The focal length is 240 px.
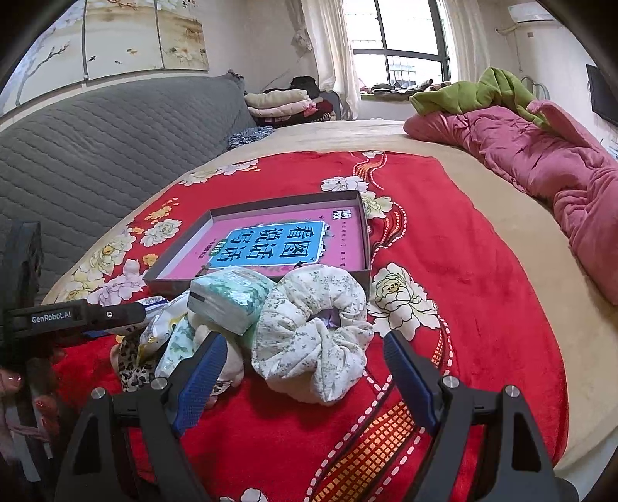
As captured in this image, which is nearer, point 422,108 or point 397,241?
point 397,241

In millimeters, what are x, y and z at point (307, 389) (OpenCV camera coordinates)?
(1, 85, 154)

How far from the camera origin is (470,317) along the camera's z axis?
0.648 feet

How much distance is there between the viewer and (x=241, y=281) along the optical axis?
0.192 meters

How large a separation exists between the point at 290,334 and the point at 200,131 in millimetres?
1329

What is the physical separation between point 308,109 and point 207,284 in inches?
76.77

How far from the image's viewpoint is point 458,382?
6.8 cm

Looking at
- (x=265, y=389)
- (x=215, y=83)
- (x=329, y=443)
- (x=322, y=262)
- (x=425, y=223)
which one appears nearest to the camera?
(x=329, y=443)

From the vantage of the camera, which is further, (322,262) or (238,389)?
(322,262)

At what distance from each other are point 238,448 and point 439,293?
9.76 inches

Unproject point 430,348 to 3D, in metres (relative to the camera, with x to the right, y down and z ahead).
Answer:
(0.099, 0.062, 0.163)

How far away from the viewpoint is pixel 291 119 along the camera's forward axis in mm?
1642

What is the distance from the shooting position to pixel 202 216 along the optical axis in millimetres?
437

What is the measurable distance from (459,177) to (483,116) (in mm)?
462

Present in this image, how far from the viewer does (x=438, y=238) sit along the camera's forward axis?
302mm

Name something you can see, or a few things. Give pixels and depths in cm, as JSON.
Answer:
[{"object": "red floral blanket", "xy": [444, 216], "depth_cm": 33.8}, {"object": "rolled floral cloth", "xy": [313, 328], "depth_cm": 14.2}, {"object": "pink book", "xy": [270, 239], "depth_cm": 36.0}]

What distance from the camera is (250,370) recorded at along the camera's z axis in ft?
0.641

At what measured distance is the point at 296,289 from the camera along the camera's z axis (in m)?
0.172
